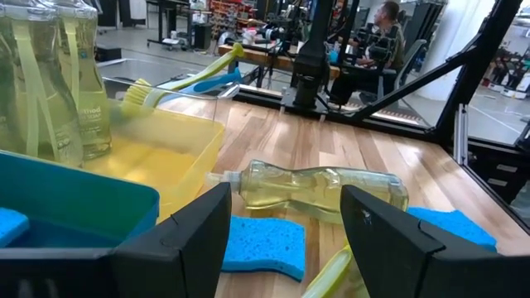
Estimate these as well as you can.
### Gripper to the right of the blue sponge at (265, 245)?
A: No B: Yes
B: Yes

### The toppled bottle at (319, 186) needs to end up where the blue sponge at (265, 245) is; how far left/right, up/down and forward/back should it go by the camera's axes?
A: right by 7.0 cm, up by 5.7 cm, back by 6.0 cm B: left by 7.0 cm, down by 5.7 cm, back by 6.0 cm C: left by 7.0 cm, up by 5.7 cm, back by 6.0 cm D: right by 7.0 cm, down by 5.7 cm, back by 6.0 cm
B: left by 7.0 cm, down by 5.7 cm, back by 6.0 cm

